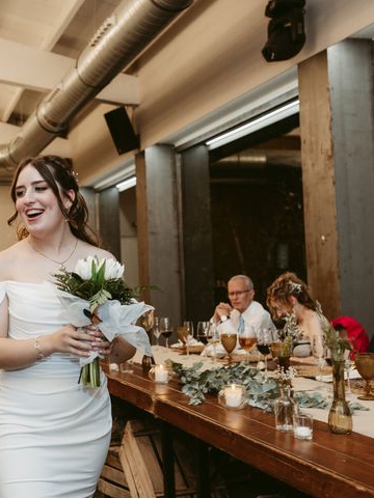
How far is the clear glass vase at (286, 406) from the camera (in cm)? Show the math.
Opposite edges: (284, 381), (284, 431)
Physical span ~ 15.0 cm
Apparent span = 431 - 381 = 50 px
Focal length ~ 680 px
Depth = focal length * physical span / apparent span = 680 * 15.0 / 50 = 204.0 cm
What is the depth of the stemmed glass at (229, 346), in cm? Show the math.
Opposite edges: (228, 333), (228, 363)
Physical span ~ 14.8 cm
Apparent span = 363 - 333 = 30 px
Depth = focal length * physical span / apparent span = 680 * 14.8 / 30 = 335.5 cm
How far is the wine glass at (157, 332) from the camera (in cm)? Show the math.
Opposite edges: (158, 315), (157, 344)
Physical span ~ 16.7 cm
Apparent span = sqrt((158 - 157)**2 + (344 - 315)**2) = 29 px
Depth = focal length * physical span / apparent span = 680 * 16.7 / 29 = 391.6 cm
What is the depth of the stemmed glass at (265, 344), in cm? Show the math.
Opposite edges: (268, 328), (264, 369)
Physical span ~ 19.2 cm
Apparent span = sqrt((268 - 264)**2 + (369 - 328)**2) = 41 px
Depth = focal length * physical span / apparent span = 680 * 19.2 / 41 = 318.4 cm
